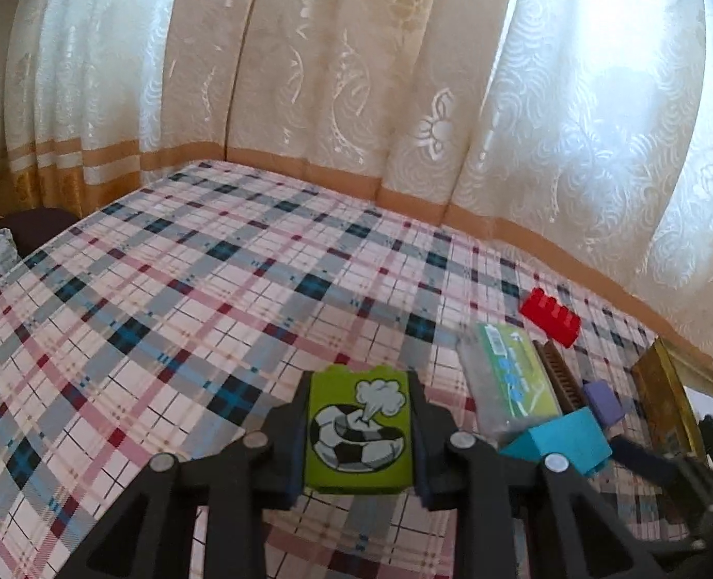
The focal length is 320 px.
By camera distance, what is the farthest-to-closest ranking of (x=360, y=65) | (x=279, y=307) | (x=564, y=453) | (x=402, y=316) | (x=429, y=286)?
1. (x=360, y=65)
2. (x=429, y=286)
3. (x=402, y=316)
4. (x=279, y=307)
5. (x=564, y=453)

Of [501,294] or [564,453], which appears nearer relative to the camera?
[564,453]

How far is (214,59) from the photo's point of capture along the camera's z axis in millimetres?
298

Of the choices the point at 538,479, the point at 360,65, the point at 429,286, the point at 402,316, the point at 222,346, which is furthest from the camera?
the point at 360,65

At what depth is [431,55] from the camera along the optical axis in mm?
249

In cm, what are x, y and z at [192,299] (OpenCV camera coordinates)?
(-11.0, 0.6, 19.2)

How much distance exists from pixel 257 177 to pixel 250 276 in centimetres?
21.1

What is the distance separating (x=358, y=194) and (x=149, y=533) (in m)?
0.380

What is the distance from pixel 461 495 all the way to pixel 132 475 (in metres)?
0.135

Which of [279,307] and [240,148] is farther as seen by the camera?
[240,148]

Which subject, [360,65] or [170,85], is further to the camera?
[170,85]

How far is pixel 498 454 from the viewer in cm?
6.6

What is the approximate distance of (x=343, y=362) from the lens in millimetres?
183

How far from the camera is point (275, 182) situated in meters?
0.374

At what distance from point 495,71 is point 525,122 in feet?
0.212

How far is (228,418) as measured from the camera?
0.137 m

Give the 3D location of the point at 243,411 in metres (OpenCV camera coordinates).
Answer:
(-0.057, 0.060, 0.142)

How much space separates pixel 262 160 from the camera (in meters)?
0.387

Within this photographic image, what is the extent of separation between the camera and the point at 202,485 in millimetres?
60

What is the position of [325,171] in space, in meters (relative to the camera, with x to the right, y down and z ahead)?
(-0.039, -0.148, 0.376)

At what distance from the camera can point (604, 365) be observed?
0.239m

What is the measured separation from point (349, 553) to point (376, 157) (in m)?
0.368

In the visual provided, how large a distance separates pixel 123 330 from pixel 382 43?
1.168 ft
